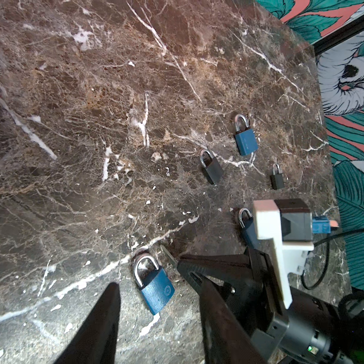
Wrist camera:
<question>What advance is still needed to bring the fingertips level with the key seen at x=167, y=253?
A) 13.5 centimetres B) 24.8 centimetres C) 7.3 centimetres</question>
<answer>A) 13.5 centimetres</answer>
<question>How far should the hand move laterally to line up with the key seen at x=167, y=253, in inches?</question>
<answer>0.7 inches right</answer>
